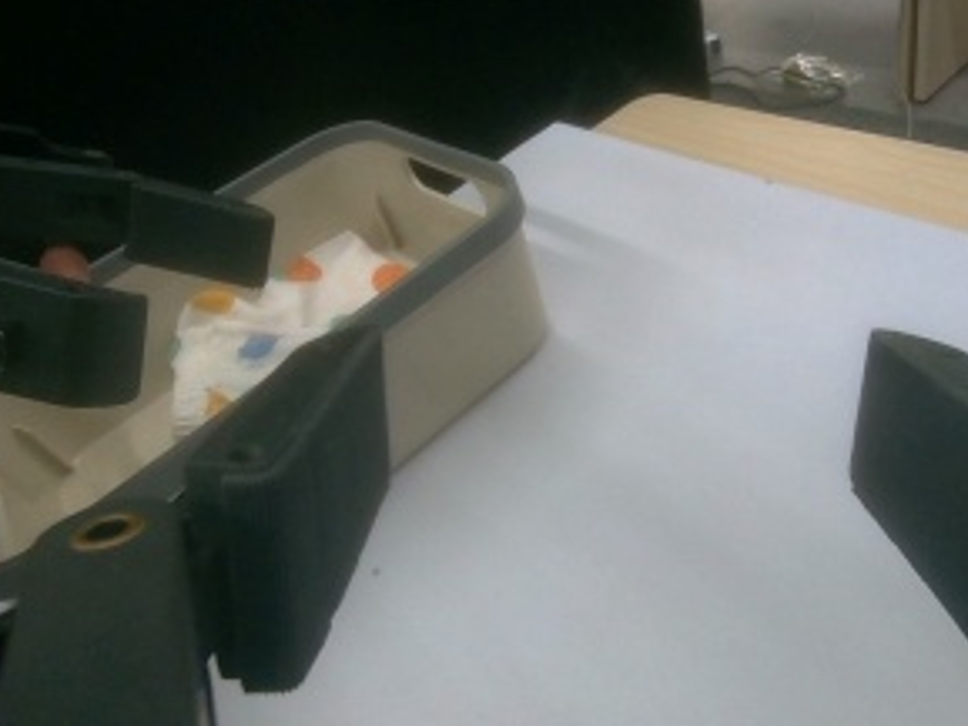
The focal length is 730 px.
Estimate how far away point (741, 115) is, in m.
0.55
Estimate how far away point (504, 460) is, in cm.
32.9
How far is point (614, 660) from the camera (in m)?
0.25
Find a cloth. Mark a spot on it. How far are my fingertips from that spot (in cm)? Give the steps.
Where the fingertips would meet: at (611, 380), depth ≈ 11.2 cm
Cloth: at (239, 332), depth ≈ 41.2 cm
Ahead = object depth - fingertip depth = 41.2 - 11.2 = 30.0 cm
Right of the fingertips ≈ -18.7 cm
Down from the fingertips ≈ -0.5 cm
Total distance = √(ahead² + right² + down²) = √(30.0² + (-18.7)² + (-0.5)²) = 35.4 cm
